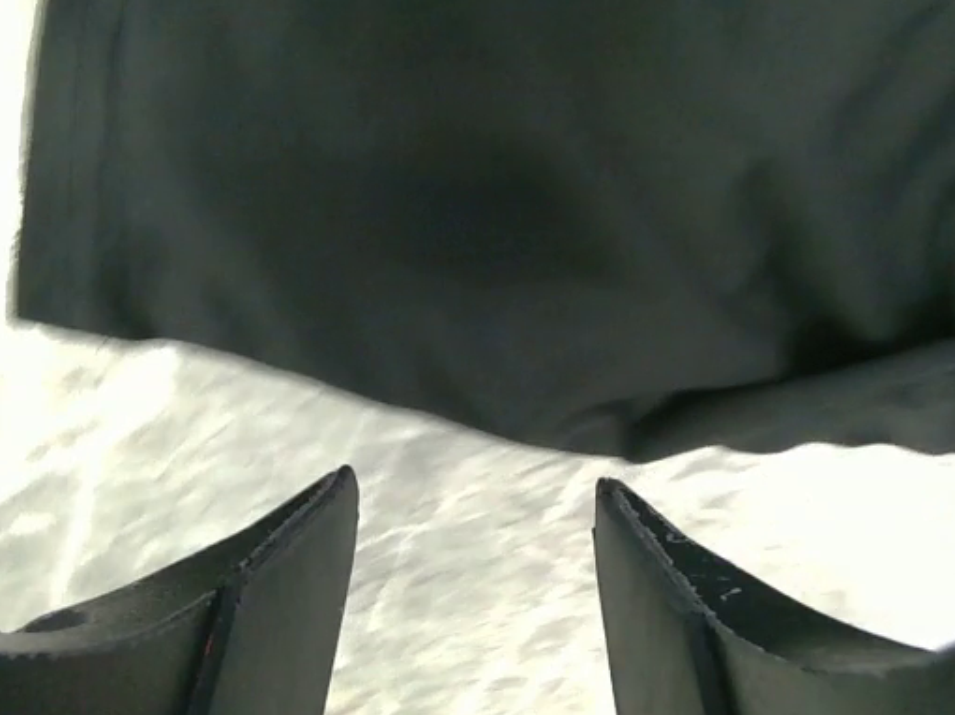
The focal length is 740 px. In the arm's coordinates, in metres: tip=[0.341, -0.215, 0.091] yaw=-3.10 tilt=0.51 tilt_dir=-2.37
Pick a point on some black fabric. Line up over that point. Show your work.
Black fabric: pixel (607, 203)
Spot straight below the gripper: (381, 334)
Gap right in the image ≈ 0.069 m
Gap up in the image ≈ 0.032 m
Image right, in the arm's axes = (cos(yaw), sin(yaw)) = (cos(-3.10), sin(-3.10)) = (-0.999, -0.042)
Image up, in the arm's axes = (-sin(yaw), cos(yaw)) = (0.042, -0.999)
Move = gap right × image right + gap up × image up = 0.069 × (-0.999, -0.042) + 0.032 × (0.042, -0.999) = (-0.068, -0.035) m
Goal = tip + move = (0.341, -0.215) + (-0.068, -0.035) = (0.273, -0.250) m
Distance to move = √((-0.068)² + (-0.035)²) = 0.076 m
Lined up before moving (within 0.02 m)? 0.076 ≥ 0.02, so no
